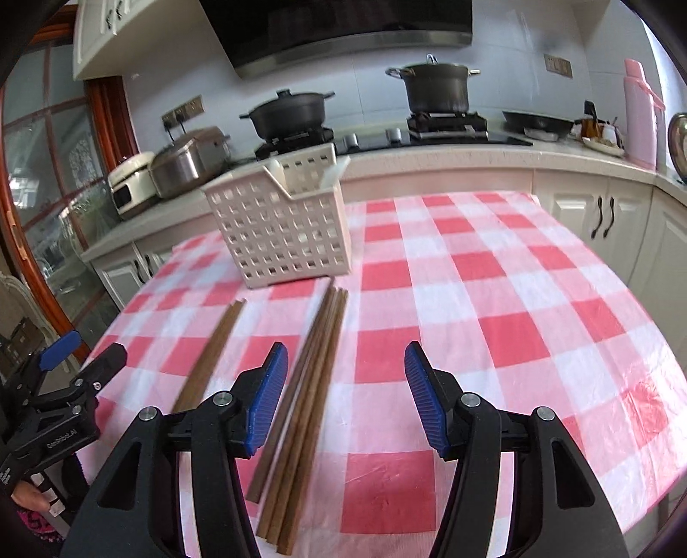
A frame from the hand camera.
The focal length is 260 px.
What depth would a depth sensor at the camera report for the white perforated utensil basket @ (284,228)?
About 28.6 cm.
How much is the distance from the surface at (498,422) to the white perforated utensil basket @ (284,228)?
About 27.3 cm.
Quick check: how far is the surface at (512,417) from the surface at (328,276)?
About 27.4 cm.
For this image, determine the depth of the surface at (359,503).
About 11.9 cm.
